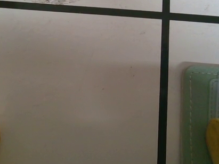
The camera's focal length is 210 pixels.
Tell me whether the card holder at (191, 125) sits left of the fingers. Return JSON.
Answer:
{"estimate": false}
